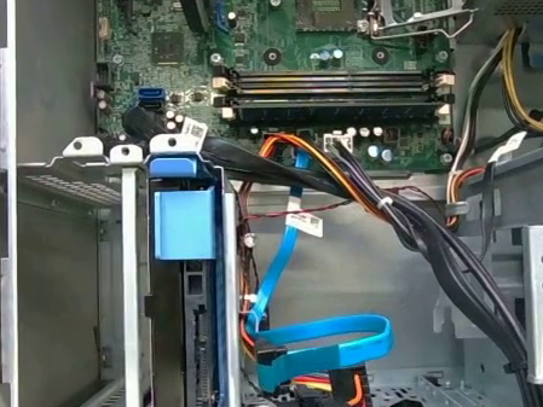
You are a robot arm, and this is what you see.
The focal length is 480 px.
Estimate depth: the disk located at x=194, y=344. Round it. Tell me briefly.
Approximately 18 centimetres.
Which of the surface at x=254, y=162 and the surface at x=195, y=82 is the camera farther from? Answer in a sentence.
The more distant is the surface at x=195, y=82.
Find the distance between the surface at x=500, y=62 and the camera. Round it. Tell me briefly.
Roughly 33 centimetres from the viewpoint.
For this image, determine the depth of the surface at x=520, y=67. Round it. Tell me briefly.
Roughly 35 centimetres from the viewpoint.
